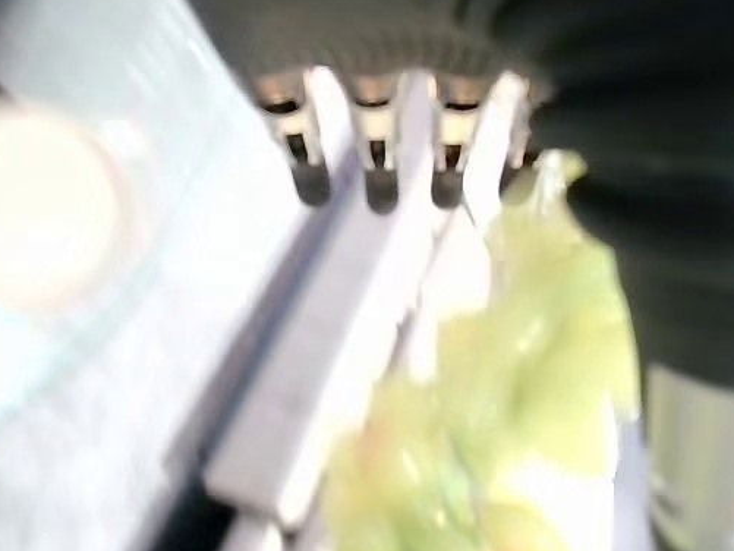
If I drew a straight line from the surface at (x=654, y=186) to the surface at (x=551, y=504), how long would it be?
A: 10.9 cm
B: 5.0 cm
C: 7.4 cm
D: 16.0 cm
A
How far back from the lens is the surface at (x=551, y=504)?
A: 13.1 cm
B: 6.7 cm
A
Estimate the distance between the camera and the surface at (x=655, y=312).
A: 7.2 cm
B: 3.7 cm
A
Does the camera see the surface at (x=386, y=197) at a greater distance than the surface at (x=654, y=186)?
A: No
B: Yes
B
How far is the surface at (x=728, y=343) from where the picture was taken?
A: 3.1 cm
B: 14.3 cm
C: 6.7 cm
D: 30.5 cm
C
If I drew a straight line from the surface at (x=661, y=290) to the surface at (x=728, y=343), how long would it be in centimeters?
1.3 cm
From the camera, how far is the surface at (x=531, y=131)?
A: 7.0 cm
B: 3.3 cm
A
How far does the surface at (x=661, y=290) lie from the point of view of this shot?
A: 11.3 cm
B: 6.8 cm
B
